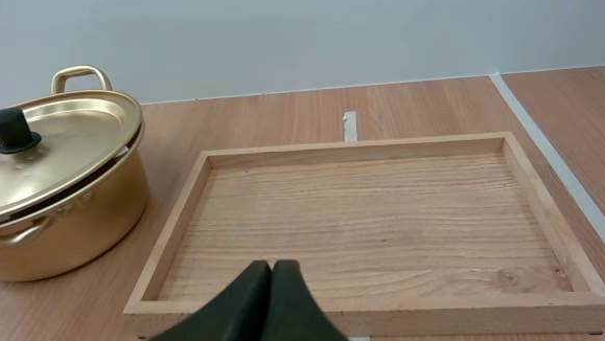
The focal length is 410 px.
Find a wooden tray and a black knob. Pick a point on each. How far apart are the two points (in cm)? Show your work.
Wooden tray: at (417, 236), depth ~ 26.8 cm
Black knob: at (8, 124), depth ~ 27.2 cm
Difference across the image ~ 28.5 cm
Depth difference = 27.2 - 26.8 = 0.4 cm
Straight-line distance = sqrt(difference across the image**2 + depth difference**2) = sqrt(28.5**2 + 0.4**2) = 28.5 cm
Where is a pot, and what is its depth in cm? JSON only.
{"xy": [67, 190], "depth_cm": 24.8}
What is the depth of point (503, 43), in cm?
43.1
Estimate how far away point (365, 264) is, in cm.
25.6
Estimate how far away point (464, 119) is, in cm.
38.8
